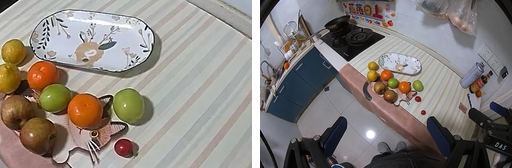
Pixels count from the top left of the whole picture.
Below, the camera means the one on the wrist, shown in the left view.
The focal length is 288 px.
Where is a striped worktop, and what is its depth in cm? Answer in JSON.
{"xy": [214, 93], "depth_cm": 54.8}
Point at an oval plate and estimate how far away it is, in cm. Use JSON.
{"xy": [95, 47], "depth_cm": 61.8}
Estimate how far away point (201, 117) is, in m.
0.526
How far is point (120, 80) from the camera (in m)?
0.580
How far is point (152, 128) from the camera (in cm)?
52.4
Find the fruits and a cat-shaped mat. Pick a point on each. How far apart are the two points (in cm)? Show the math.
Fruits: pixel (53, 98), depth: about 52.2 cm
Cat-shaped mat: pixel (93, 139), depth: about 52.3 cm
Offset across the image: about 10.6 cm
Depth offset = 52.3 - 52.2 = 0.1 cm
Distance = sqrt(offset across the image^2 + depth offset^2) = sqrt(10.6^2 + 0.1^2) = 10.6 cm
